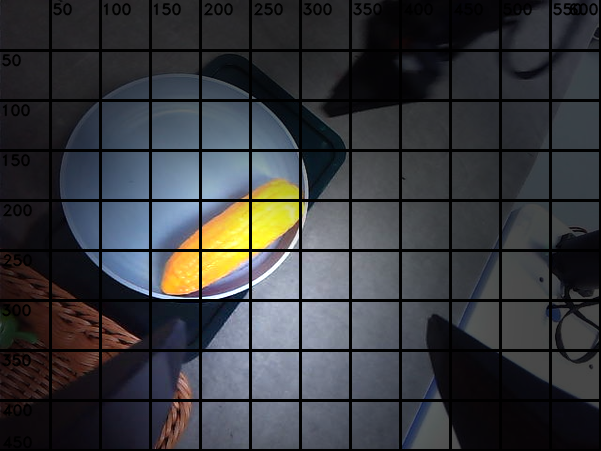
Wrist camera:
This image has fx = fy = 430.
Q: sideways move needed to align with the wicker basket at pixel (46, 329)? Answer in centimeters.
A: Left: 18.3 cm.
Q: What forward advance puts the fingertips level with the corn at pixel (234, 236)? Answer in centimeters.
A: 21.7 cm.
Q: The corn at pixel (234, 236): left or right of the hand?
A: Left.
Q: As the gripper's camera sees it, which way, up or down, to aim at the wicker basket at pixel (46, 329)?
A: Down.
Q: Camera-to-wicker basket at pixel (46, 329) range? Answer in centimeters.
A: 29.9 cm.
